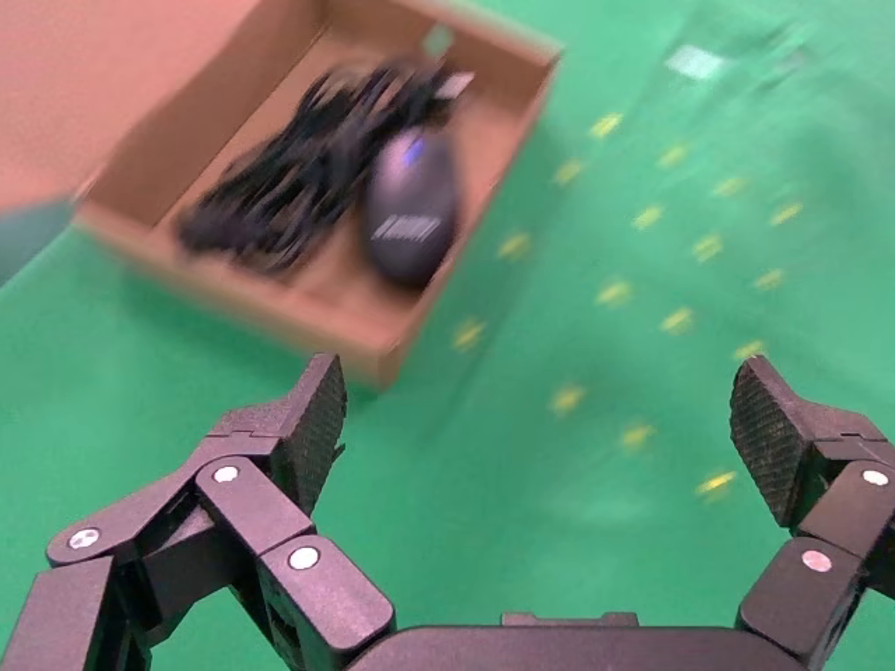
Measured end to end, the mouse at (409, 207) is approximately 0.089 meters.
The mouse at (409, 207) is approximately 0.051 meters in width.
